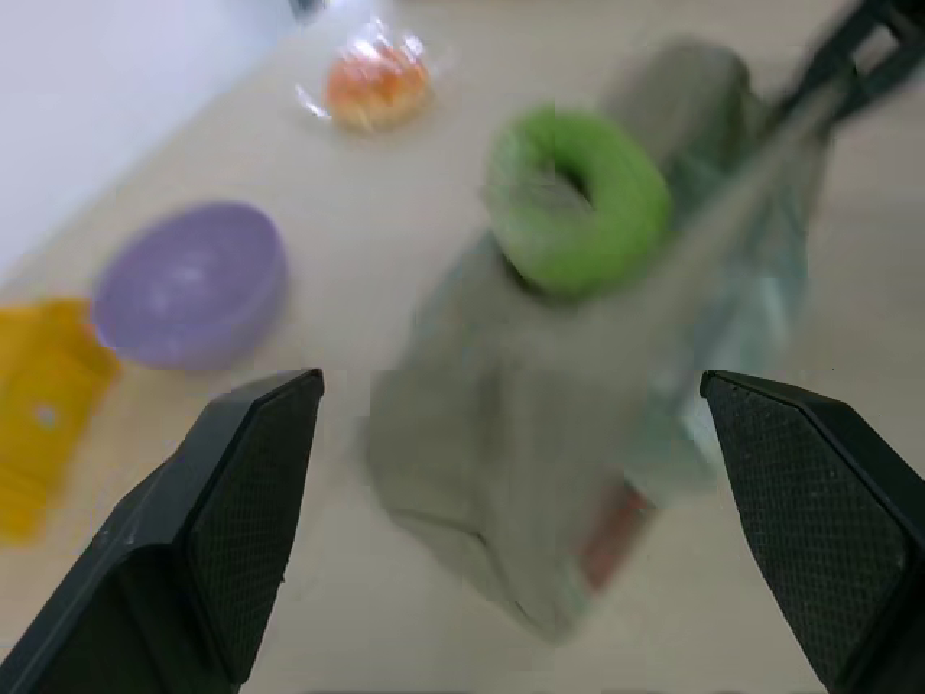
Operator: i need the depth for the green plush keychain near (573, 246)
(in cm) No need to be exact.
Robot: The depth is 17 centimetres.
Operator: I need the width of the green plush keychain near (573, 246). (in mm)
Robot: 54 millimetres
